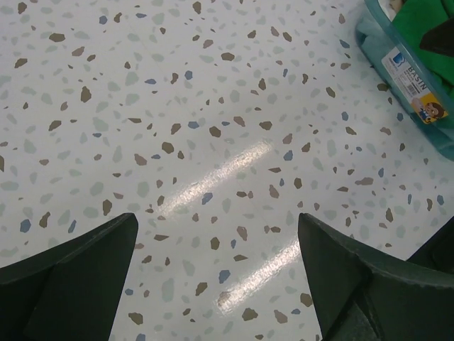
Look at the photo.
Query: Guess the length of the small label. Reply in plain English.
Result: 0.122 m or so.
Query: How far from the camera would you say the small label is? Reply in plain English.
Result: Looks like 0.408 m.
